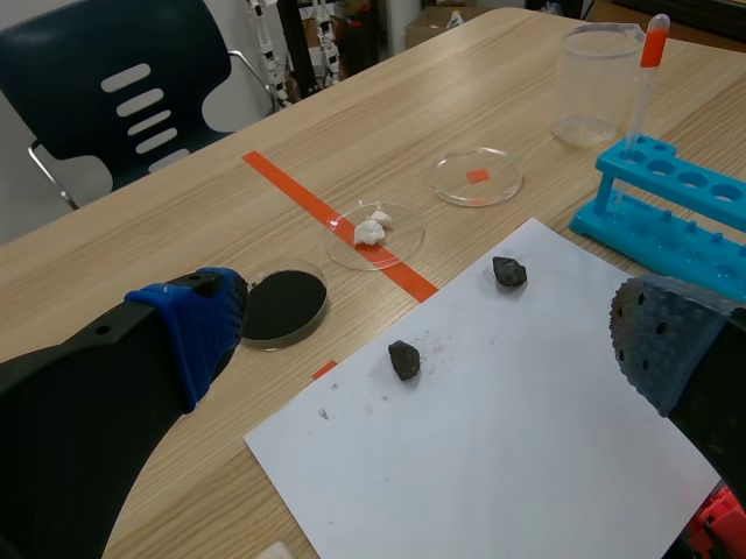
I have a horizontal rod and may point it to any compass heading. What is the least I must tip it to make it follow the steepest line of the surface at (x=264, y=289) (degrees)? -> 5
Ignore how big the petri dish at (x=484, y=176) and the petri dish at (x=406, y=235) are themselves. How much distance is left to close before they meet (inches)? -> 1.4
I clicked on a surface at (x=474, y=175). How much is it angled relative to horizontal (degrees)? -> 1
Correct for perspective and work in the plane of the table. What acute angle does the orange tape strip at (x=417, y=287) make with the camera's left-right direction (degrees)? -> 52
